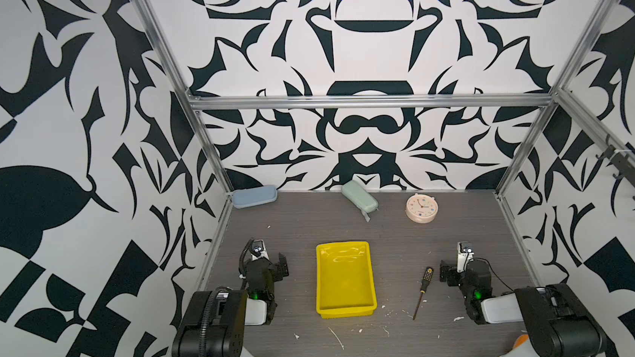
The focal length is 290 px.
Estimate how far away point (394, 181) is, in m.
1.245
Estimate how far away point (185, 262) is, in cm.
96.6
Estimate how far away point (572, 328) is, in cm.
47.1
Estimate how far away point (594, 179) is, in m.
0.801
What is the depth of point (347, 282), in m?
0.962
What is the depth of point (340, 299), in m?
0.924
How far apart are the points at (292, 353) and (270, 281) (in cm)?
23.3
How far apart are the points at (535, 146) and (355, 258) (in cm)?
79.3
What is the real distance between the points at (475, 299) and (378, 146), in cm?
65.5
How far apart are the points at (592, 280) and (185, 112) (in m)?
1.335
